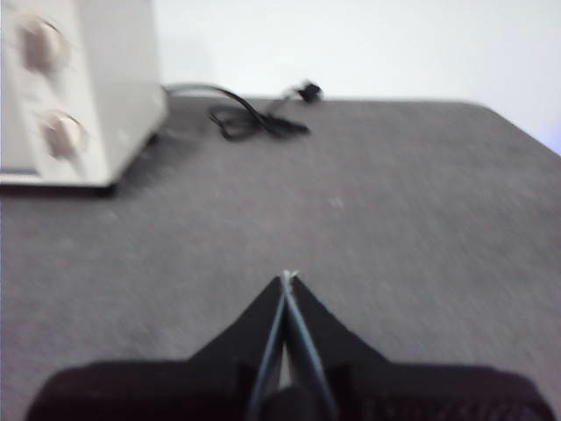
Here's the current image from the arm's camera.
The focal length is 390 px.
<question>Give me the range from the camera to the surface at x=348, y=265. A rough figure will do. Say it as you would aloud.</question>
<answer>Thirty-three centimetres.</answer>
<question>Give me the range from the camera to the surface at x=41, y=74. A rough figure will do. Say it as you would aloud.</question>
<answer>Thirty-one centimetres.</answer>
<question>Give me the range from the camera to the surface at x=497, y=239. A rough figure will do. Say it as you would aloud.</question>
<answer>Thirty-seven centimetres.</answer>
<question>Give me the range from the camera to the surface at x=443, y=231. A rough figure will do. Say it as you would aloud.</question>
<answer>Thirty-eight centimetres.</answer>
